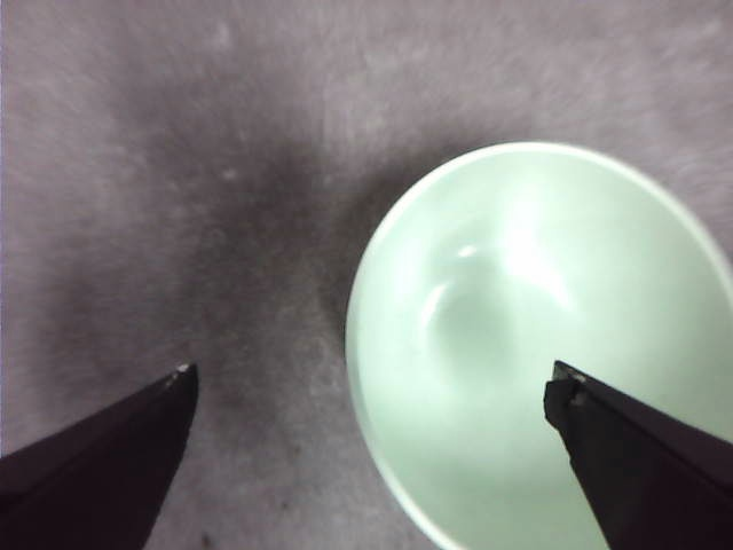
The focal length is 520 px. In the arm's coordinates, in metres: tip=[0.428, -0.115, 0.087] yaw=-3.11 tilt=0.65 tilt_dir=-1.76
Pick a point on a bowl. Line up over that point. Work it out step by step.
Bowl: pixel (538, 344)
Where the gripper would land: (364, 386)
Offset right in the picture ≈ 0.080 m
Offset up in the picture ≈ 0.020 m
Picture right, in the arm's axes = (cos(yaw), sin(yaw)) = (cos(-3.11), sin(-3.11)) = (-1.000, -0.032)
Picture up, in the arm's axes = (-sin(yaw), cos(yaw)) = (0.032, -1.000)
Move = offset right × picture right + offset up × picture up = 0.080 × (-1.000, -0.032) + 0.020 × (0.032, -1.000) = (-0.079, -0.023) m
Target = tip + move = (0.428, -0.115) + (-0.079, -0.023) = (0.349, -0.138) m
Length of the move = √((-0.079)² + (-0.023)²) = 0.082 m
Already lined up (within 0.02 m)? 0.082 ≥ 0.02, so no
